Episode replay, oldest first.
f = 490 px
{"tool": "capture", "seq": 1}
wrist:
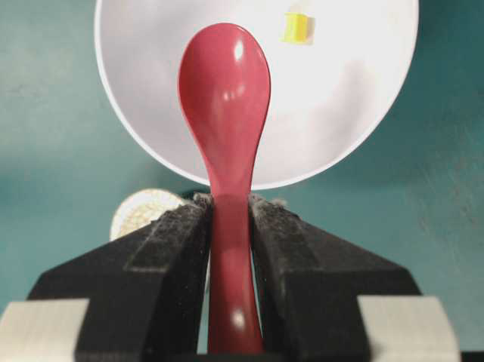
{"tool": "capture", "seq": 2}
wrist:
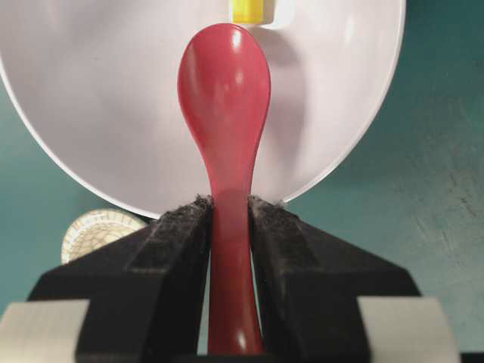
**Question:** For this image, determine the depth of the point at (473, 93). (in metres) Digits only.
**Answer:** 0.219

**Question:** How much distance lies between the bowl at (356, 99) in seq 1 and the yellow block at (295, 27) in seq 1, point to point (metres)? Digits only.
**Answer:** 0.050

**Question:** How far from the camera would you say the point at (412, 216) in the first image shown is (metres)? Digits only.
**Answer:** 0.279

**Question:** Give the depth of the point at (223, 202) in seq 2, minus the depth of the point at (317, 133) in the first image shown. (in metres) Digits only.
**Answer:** -0.091

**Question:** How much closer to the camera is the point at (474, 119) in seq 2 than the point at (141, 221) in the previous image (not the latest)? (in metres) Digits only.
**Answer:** 0.078

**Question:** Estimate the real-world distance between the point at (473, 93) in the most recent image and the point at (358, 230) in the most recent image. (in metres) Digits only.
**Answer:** 0.084

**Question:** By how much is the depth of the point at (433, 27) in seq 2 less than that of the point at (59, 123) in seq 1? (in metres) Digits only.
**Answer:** 0.118

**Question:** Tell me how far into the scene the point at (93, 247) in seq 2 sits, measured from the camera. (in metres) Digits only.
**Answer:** 0.264

